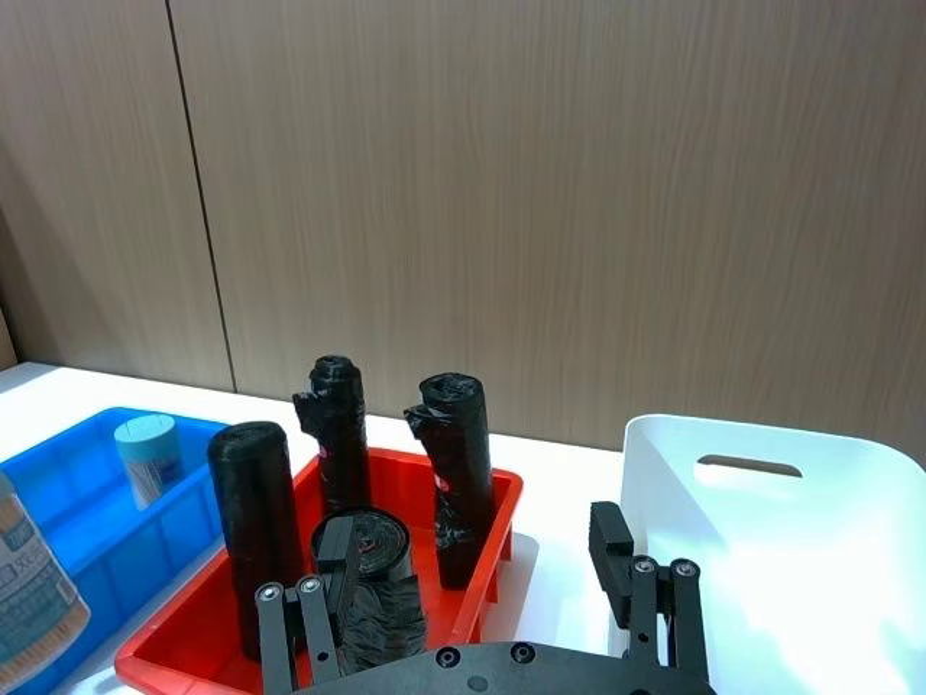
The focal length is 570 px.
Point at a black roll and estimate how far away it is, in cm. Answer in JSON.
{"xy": [249, 456], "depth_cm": 32.5}
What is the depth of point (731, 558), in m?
0.458
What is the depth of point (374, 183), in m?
0.607
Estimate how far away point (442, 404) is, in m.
0.388
